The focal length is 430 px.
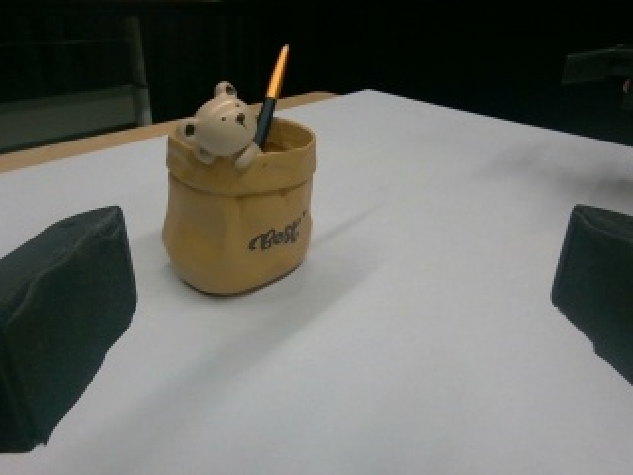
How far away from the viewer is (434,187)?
0.386 meters

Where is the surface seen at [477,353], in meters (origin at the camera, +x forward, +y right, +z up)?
(0.207, 0.078, -0.056)

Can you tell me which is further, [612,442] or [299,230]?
[299,230]

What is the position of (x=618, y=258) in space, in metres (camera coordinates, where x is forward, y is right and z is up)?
(0.074, 0.052, -0.004)

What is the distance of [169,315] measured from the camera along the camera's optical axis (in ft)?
0.703

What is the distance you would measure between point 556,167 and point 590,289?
17.50 inches

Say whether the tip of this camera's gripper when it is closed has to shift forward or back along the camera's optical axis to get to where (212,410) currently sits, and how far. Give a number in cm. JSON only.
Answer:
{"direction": "forward", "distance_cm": 5.7}

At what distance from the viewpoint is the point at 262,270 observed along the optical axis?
8.94 inches

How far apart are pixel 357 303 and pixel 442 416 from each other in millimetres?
76

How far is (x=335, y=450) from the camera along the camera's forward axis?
158 millimetres

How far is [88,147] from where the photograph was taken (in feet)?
1.528

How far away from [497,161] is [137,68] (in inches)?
65.47

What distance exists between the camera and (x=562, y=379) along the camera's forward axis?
19.7cm

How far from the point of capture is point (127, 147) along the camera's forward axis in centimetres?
41.5

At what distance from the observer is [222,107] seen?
180 mm

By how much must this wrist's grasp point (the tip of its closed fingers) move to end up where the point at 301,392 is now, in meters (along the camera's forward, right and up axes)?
(0.067, -0.016, -0.063)

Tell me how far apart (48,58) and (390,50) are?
1332mm

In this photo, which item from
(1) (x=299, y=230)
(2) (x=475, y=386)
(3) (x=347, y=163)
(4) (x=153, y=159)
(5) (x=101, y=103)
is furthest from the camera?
(5) (x=101, y=103)

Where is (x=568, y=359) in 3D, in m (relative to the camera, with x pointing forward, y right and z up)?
(0.208, 0.123, -0.059)

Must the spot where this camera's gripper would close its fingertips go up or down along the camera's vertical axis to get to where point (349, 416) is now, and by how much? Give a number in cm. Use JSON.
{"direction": "down", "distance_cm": 6.9}

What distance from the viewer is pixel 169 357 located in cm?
19.0

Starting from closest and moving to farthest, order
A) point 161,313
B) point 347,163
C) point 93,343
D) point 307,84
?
1. point 93,343
2. point 161,313
3. point 347,163
4. point 307,84

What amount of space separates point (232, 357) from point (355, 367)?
2.18 inches

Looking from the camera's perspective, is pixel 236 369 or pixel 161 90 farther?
pixel 161 90

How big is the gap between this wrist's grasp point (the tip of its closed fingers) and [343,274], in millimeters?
146

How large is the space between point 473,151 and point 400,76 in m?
0.720

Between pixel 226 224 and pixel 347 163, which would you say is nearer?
pixel 226 224
